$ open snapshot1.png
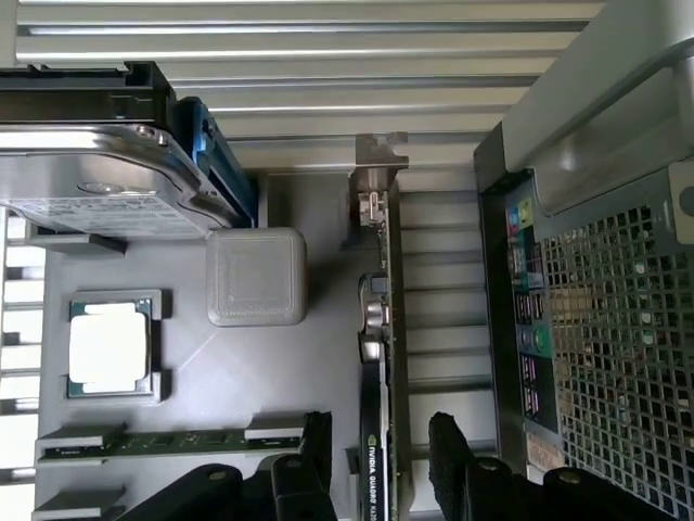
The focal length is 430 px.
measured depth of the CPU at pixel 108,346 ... 9.5 inches
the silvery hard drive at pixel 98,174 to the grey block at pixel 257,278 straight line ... 2.7 inches
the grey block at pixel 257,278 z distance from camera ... 4.8 inches
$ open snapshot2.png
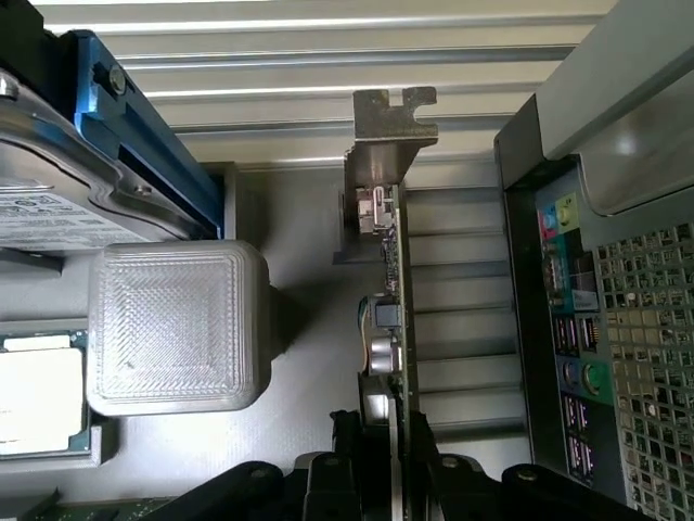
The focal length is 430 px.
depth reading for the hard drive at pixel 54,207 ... 4.9 inches
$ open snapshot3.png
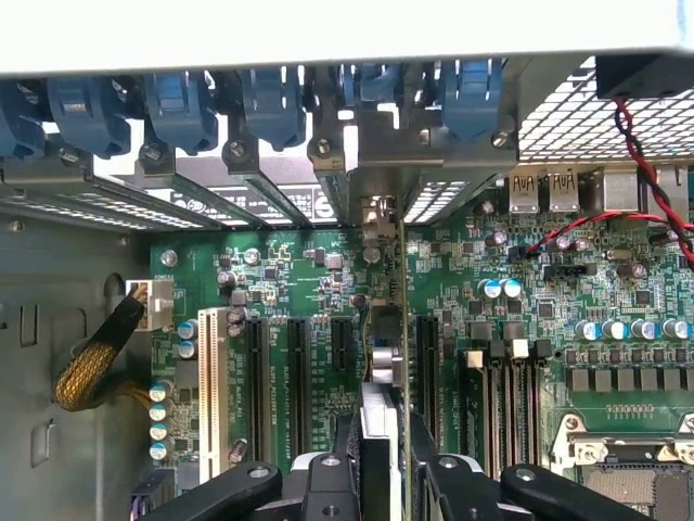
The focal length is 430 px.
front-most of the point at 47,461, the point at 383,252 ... the point at 47,461
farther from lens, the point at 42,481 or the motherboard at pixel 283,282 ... the motherboard at pixel 283,282
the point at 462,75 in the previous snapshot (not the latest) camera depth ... 9.2 inches
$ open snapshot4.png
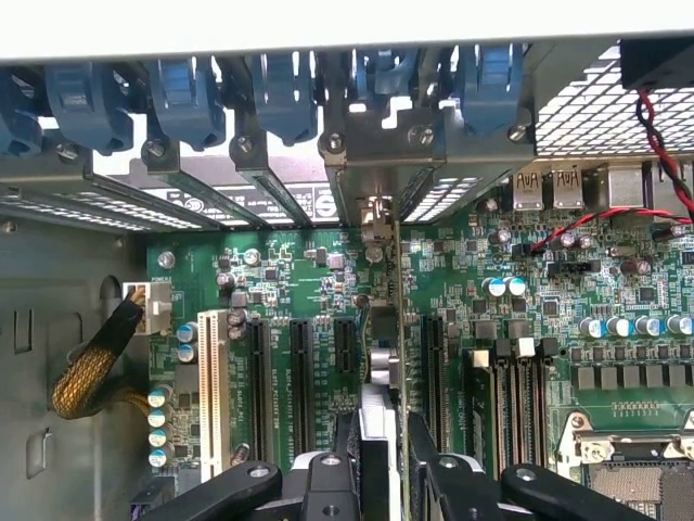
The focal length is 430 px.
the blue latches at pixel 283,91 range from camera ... 3.3 inches
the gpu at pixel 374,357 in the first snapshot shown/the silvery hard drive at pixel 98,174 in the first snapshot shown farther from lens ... the gpu
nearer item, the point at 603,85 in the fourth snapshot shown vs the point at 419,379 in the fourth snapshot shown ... the point at 603,85 in the fourth snapshot shown
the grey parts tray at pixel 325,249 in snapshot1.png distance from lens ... 10.5 inches
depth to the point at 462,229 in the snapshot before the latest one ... 8.2 inches
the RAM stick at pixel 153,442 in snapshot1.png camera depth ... 9.2 inches
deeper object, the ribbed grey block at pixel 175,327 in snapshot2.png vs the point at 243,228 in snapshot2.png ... the point at 243,228 in snapshot2.png
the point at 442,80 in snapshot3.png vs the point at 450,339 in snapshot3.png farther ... the point at 450,339 in snapshot3.png
